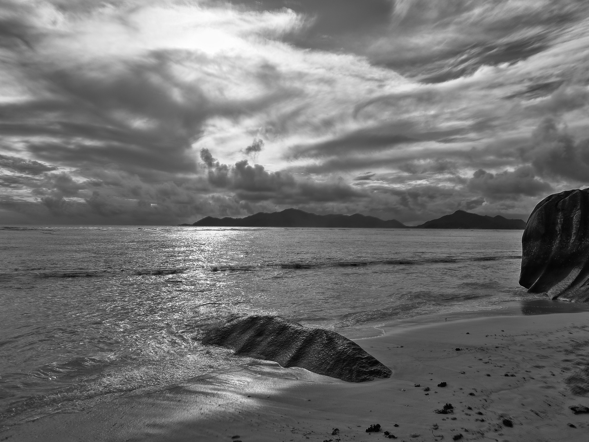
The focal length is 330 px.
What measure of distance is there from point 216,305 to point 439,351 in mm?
8103

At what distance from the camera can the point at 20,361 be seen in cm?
710

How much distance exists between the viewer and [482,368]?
5.72 meters

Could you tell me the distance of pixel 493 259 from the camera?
29444 mm

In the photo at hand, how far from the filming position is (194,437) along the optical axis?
13.5 ft

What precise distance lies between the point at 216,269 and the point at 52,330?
1394 centimetres

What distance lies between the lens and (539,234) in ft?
43.9

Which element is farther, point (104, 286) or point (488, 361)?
point (104, 286)

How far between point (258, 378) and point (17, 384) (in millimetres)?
4263

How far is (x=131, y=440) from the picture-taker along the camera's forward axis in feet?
13.7

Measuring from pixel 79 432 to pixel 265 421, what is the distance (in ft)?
8.06

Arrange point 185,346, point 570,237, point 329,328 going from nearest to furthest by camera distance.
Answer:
point 185,346
point 329,328
point 570,237

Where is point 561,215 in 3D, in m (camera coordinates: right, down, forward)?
(11.22, -0.19, 13.35)

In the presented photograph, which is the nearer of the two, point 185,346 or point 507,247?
point 185,346

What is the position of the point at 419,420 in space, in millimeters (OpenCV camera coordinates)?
(1582, 2530, 4091)

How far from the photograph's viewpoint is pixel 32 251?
32679 mm

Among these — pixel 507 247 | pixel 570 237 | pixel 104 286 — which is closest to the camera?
pixel 570 237

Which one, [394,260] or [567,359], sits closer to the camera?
[567,359]

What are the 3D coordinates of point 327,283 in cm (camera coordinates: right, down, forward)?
(176, 328, 1713)

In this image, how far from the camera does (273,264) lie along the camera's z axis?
25.2m

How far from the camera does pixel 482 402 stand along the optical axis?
444cm

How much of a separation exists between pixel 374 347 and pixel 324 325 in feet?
8.72

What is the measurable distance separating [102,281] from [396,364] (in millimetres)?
16384
